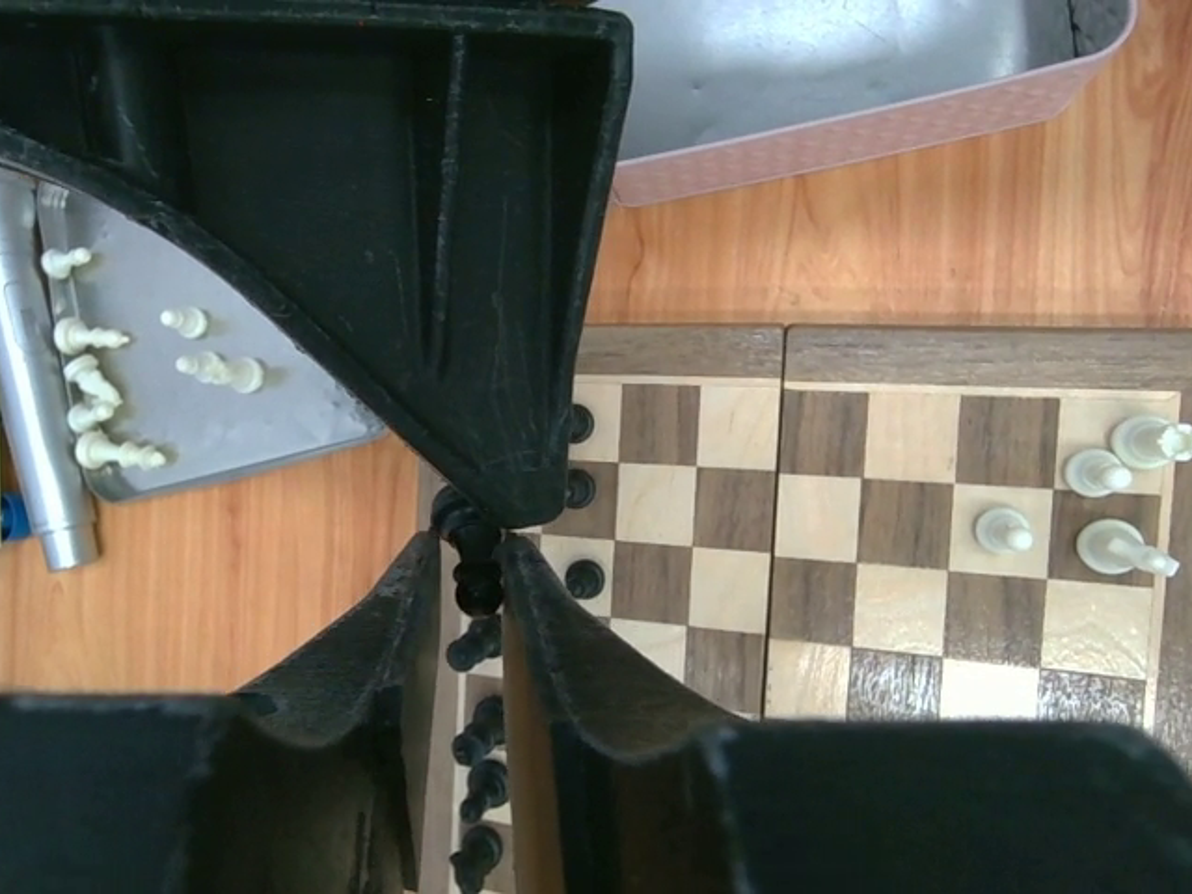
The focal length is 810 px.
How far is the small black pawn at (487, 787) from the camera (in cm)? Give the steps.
Real span ~ 2.4 cm
Endpoints: (479, 820), (494, 760)
Apparent span = sqrt((494 - 479)**2 + (820 - 760)**2) = 62 px
Depth = focal length * real span / apparent span = 810 * 2.4 / 62 = 31.4 cm
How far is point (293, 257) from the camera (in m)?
0.11
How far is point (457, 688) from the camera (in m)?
0.34
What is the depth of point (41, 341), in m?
0.41
